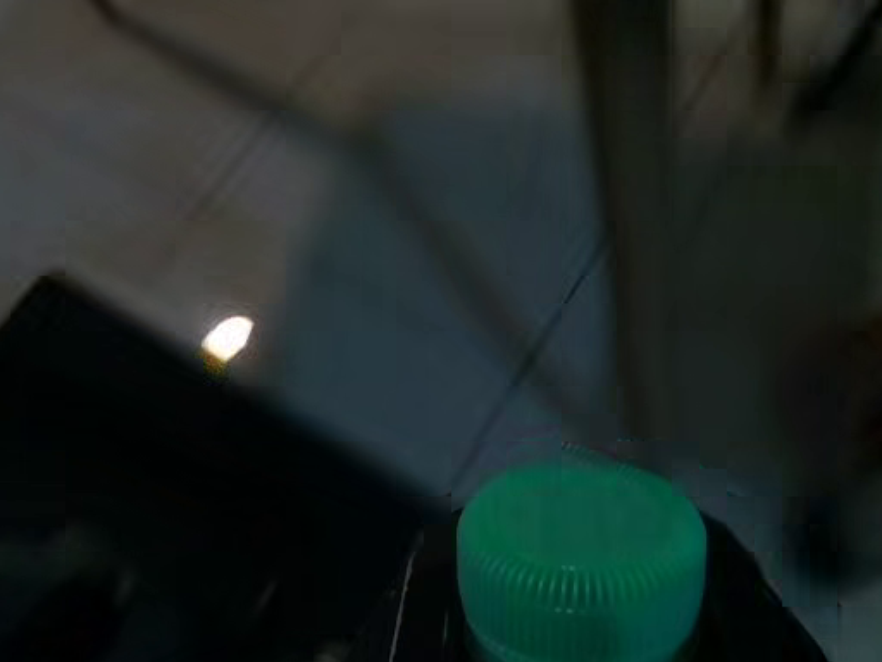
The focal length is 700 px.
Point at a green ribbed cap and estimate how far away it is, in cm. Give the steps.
Location: (581, 555)
Endpoints: (460, 580), (703, 580)
Size in pixels = 703 - 460 = 243 px
Real size ≈ 2.4 cm
Distance from the camera = focal length × real size / size in pixels = 700 × 2.4 / 243 = 6.9 cm
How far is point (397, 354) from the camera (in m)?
0.88
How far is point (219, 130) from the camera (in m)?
1.04
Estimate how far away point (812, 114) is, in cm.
91.2
